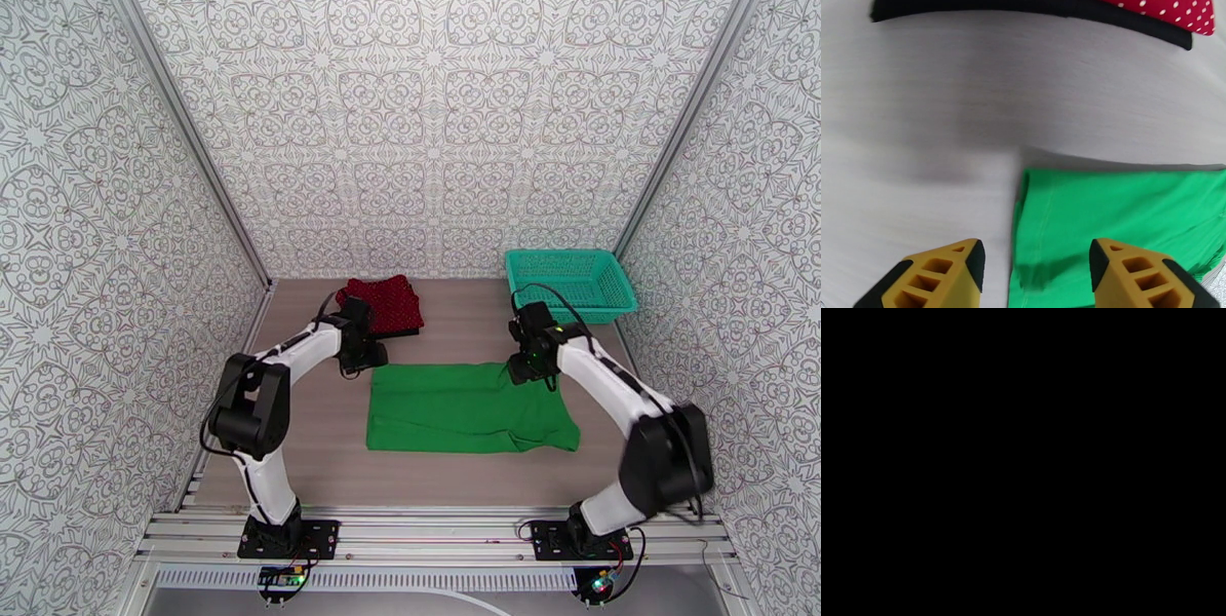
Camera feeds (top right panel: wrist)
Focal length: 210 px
Operator: Is the robot's tool lined up with the black garment at (1024, 8), allowing 50 millimetres of error?
Robot: No.
Operator: If the hand keeps moving straight where it points, how far until the fingertips are level with the black garment at (1024, 8)?
Robot: Approximately 62 millimetres.
